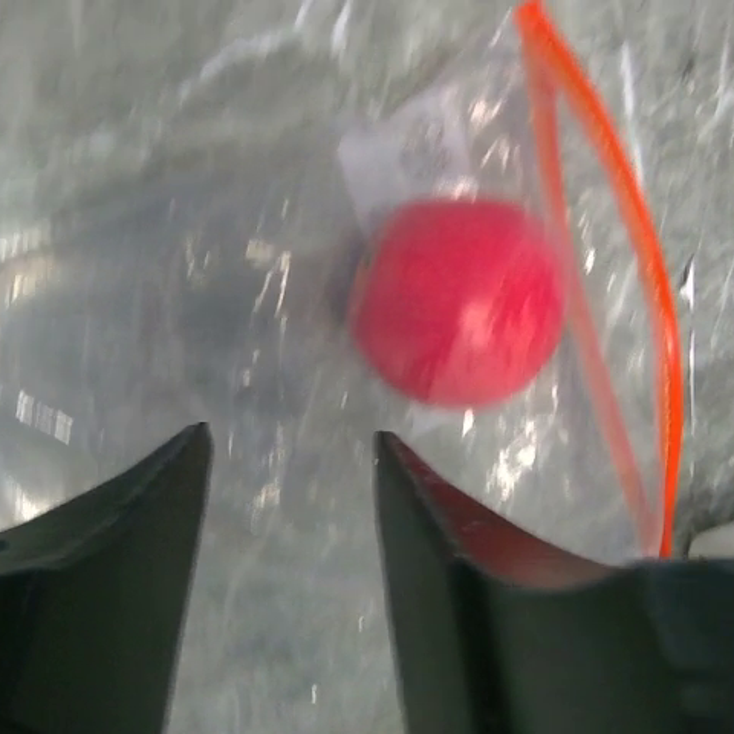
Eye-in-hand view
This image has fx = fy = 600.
Tell me the distance from the viewpoint to the red-orange zip strip at pixel <552, 68>. Roughly is fine.
26 cm
Tell me the distance from the viewpoint to the red fruit at pixel <457, 306>. Roughly is fine.
19 cm
How broad is the red fruit at pixel <457, 306>? Roughly is fine.
7 cm
What distance separates the red fruit at pixel <457, 306> from the red-orange zip strip at pixel <552, 68>? Roughly is fine.
15 cm
